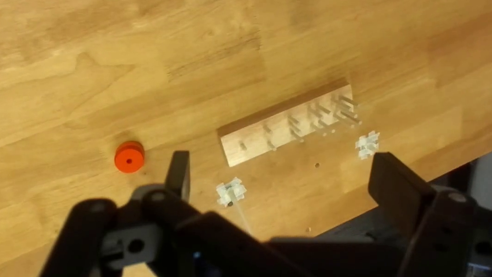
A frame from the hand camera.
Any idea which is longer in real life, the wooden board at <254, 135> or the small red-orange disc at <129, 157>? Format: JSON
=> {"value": "wooden board"}
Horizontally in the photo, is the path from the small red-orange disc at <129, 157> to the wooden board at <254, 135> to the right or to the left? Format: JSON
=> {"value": "right"}
